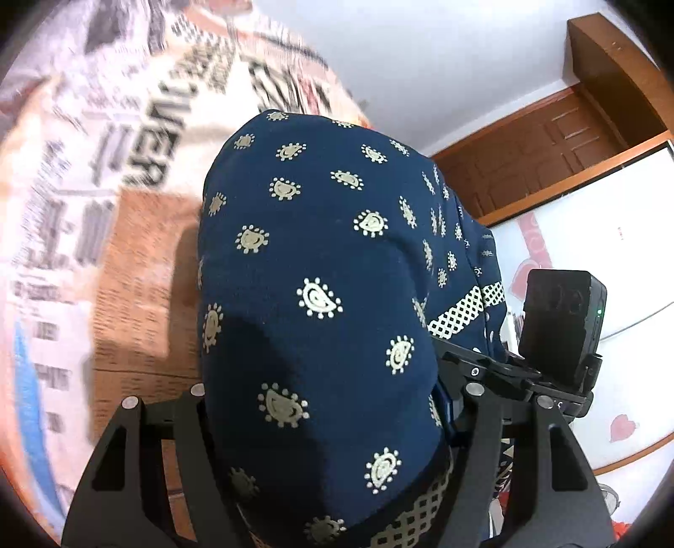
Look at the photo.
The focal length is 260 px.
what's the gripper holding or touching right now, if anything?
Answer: a bundled patterned cloth
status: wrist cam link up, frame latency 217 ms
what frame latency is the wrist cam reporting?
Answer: 217 ms
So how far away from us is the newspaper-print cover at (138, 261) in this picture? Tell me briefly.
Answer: The depth is 157 mm.
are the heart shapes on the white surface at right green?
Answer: no, they're pink
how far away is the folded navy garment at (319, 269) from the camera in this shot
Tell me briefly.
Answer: Roughly 71 mm.
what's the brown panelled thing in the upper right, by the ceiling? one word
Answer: door
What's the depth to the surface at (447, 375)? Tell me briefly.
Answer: The camera is 87 mm from the surface at (447, 375).
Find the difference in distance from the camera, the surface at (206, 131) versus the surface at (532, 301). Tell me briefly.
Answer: Estimated 28 mm.
